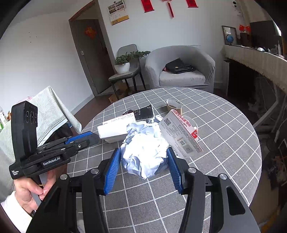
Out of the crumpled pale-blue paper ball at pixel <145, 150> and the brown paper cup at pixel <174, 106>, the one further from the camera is the brown paper cup.
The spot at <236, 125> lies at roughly 18.8 centimeters from the camera.
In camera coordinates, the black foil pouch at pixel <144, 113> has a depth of 24.3 centimeters.
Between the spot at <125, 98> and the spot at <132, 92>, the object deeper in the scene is the spot at <132, 92>.
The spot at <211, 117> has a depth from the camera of 23.4 centimeters.
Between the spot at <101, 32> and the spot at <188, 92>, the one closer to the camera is the spot at <188, 92>.
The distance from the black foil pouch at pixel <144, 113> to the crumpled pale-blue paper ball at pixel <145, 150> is 14.6 centimeters.
